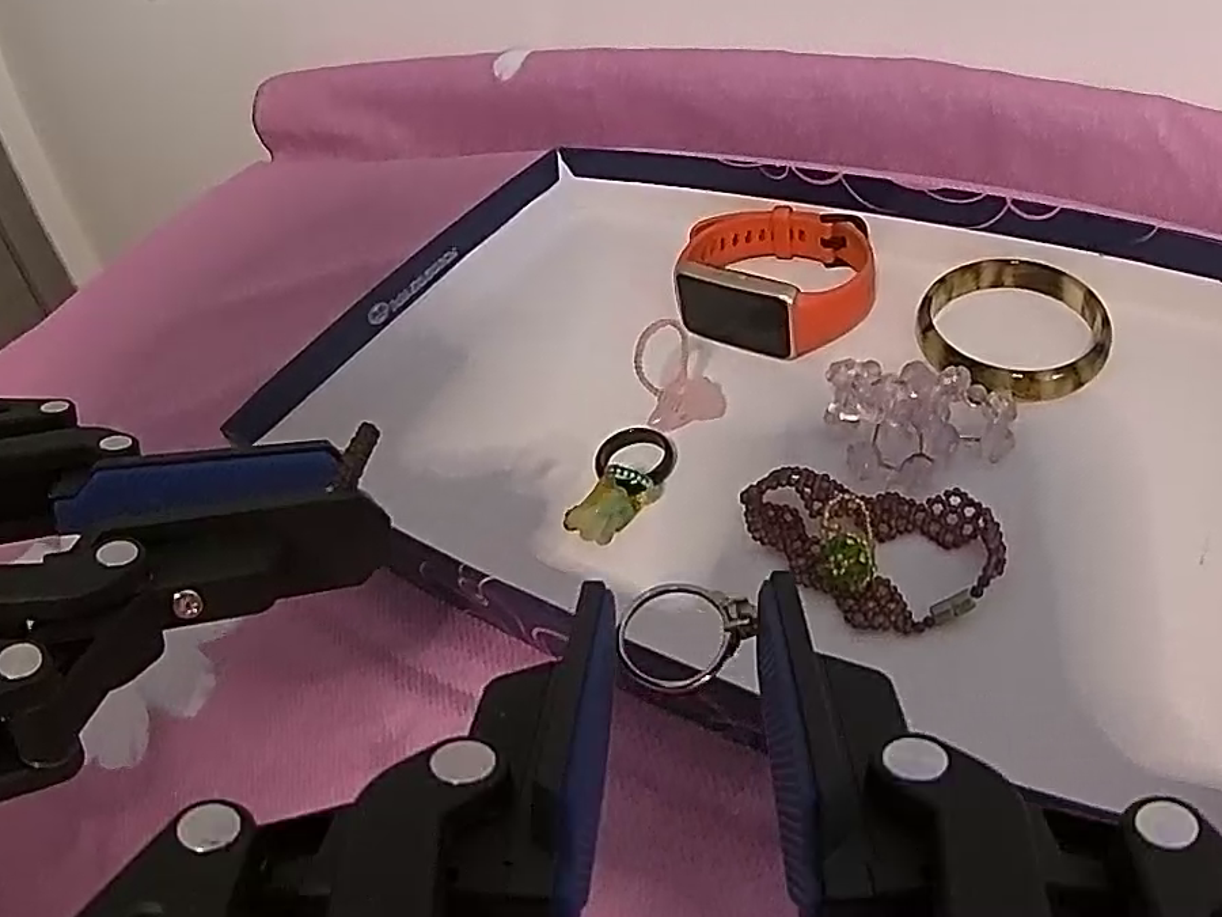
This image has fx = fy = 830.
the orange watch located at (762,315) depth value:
24.8 centimeters
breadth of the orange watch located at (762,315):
6.2 centimeters
